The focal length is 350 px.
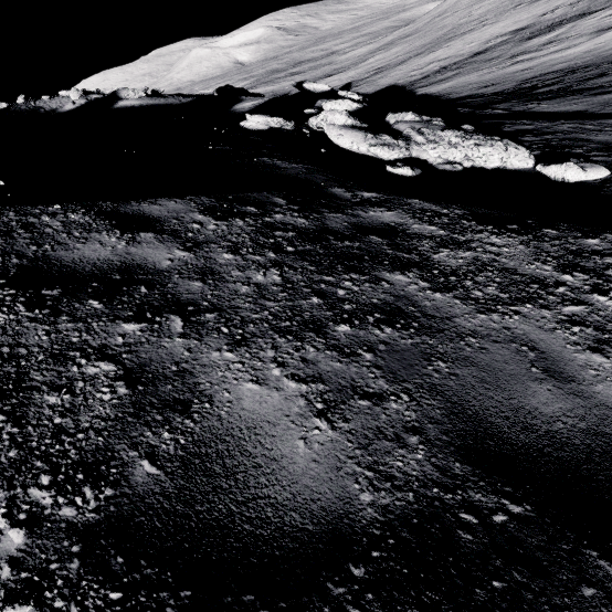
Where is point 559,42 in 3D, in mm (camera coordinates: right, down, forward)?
(16378, -17018, 22471)

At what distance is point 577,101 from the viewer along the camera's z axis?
12.2m

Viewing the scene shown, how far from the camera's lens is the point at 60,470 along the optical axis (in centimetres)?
162

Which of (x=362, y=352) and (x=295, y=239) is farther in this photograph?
(x=295, y=239)

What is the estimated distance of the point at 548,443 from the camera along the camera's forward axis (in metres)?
1.90

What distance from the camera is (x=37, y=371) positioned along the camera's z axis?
1999mm

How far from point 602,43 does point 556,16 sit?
43.6 ft

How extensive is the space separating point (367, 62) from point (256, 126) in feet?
194

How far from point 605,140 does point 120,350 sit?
966 cm

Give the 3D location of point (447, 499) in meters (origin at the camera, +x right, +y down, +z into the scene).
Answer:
(0.65, 0.89, 1.64)

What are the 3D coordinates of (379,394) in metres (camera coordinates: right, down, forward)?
(0.42, 0.51, 2.05)

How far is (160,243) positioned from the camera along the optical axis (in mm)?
3170

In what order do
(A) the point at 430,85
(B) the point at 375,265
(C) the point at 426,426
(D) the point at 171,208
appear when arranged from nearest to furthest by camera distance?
(C) the point at 426,426 < (B) the point at 375,265 < (D) the point at 171,208 < (A) the point at 430,85

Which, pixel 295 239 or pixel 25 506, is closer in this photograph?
pixel 25 506

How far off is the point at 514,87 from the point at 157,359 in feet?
73.2

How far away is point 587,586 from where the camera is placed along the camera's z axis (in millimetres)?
1392

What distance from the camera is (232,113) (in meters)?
17.9

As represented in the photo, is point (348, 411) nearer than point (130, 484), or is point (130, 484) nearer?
point (130, 484)

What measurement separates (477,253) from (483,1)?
223 feet

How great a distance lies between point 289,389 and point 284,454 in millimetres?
381

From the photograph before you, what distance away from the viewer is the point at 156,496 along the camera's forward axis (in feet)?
5.13

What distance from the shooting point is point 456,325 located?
2594 millimetres

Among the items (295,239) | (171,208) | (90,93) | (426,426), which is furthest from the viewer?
(90,93)
